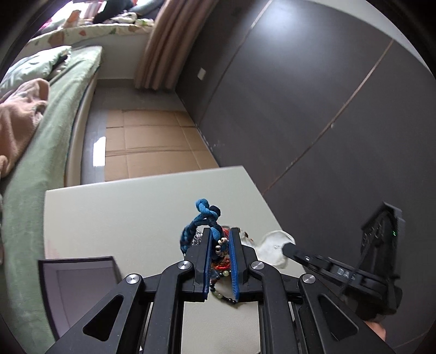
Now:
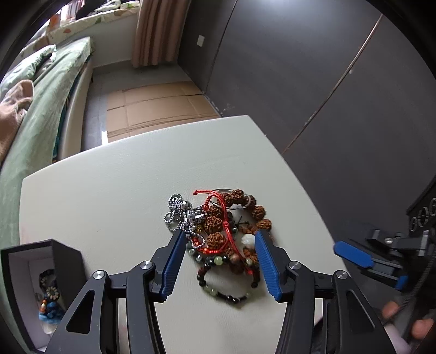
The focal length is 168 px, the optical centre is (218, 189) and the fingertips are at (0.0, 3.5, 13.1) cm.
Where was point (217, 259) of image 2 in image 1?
[225, 272]
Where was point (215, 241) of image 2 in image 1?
[224, 261]
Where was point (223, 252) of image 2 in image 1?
[228, 268]
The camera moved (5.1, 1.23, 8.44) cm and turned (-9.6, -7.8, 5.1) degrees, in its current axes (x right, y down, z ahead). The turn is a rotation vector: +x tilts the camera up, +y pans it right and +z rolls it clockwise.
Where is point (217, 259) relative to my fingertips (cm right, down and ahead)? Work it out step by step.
Match in image 1: (225, 272)
Lens distortion: small
With the camera's turn undone = (225, 272) rotated by (9.6, 7.8, -5.1) degrees = (253, 239)
Parallax in x = 253 - 217 = 36 px
Pixels from centre = 253 - 218 = 35 px
Depth = (focal length * move right - pixels from centre * move ahead) / parallax = (168 * 5.1 - 35 * 8.44) / 36 = (856.8 - 295.4) / 36 = 561.4 / 36 = 15.6 cm
Right of the camera ~ -0.1 cm
Down from the camera ~ 7.0 cm
From the fingertips = (right, down, depth) - fingertips = (-0.1, 7.0, 15.6) - (0.0, 3.5, 13.1) = (-0.1, 3.5, 2.5) cm
Between the fingers? no
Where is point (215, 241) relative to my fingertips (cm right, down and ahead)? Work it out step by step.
Match in image 1: (224, 261)
Lens distortion: small
With the camera's turn undone = (224, 261) rotated by (9.6, 7.8, -5.1) degrees = (251, 229)
Parallax in x = 251 - 215 = 36 px
Pixels from centre = 251 - 218 = 33 px
Depth = (focal length * move right - pixels from centre * move ahead) / parallax = (168 * 5.1 - 33 * 8.44) / 36 = (856.8 - 278.52) / 36 = 578.28 / 36 = 16.1 cm
Right of the camera ~ -0.3 cm
Down from the camera ~ 5.2 cm
From the fingertips = (right, down, depth) - fingertips = (-0.3, 5.2, 16.1) - (0.0, 3.5, 13.1) = (-0.3, 1.7, 3.0) cm
Between the fingers? no
